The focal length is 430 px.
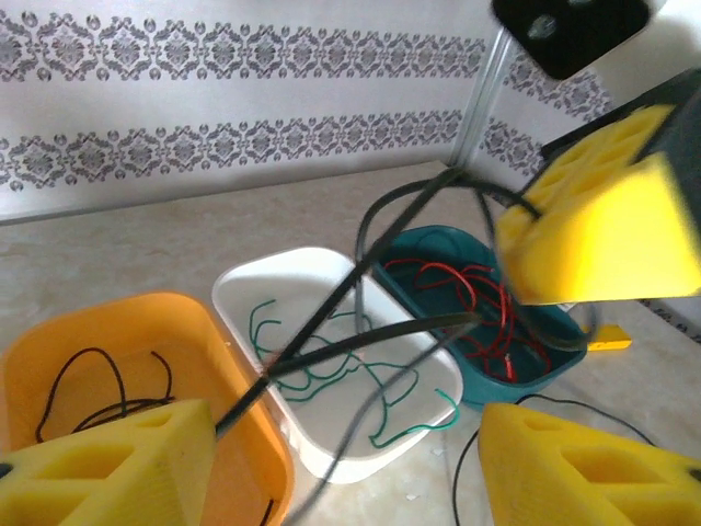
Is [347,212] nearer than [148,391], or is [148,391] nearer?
[148,391]

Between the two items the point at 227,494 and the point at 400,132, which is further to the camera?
the point at 400,132

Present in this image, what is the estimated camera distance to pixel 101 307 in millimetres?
380

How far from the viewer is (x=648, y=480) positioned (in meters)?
0.063

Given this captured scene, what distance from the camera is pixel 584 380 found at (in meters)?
0.491

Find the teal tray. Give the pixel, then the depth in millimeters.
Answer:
(438, 232), 575 millimeters

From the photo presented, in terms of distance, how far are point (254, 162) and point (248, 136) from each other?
47mm

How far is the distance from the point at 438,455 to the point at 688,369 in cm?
37.6

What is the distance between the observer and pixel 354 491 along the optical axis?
0.355 m

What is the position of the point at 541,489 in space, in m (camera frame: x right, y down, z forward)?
(0.031, 0.035, 0.066)

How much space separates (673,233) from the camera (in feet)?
0.316

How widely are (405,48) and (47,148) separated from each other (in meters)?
0.550

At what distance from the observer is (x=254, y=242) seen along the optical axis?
0.591m

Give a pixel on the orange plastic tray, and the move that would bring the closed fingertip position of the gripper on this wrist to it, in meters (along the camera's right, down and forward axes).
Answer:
[144,319], offset (-0.190, 0.016, 0.313)

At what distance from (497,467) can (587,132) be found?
13.1 centimetres

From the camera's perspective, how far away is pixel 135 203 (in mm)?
627

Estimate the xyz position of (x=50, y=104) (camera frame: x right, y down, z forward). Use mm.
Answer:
(-345, -191, 502)

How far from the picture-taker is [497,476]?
8.4 centimetres

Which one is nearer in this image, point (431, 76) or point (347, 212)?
point (347, 212)

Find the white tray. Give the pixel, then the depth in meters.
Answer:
[275,263], 0.478 meters
